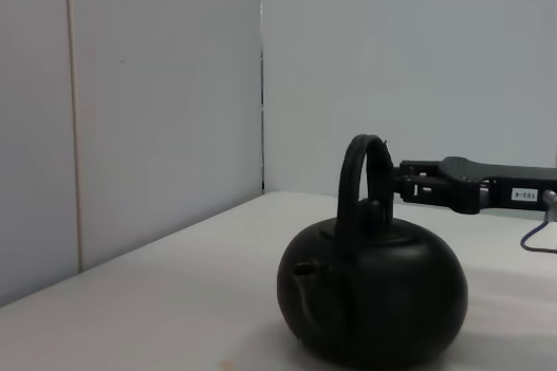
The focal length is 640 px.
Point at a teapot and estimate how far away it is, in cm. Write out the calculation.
Position in the image: (374, 295)
Endpoints: (283, 317), (425, 228)
Span in pixels = √((425 − 283)² + (317 − 228)²) = 168 px
Actual span ≈ 11.7 cm
Distance from the camera = focal length × actual span ÷ span in pixels = 640 × 11.7 ÷ 168 = 44.6 cm
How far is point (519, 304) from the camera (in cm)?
54.2
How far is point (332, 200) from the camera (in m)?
0.913
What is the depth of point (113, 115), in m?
0.683
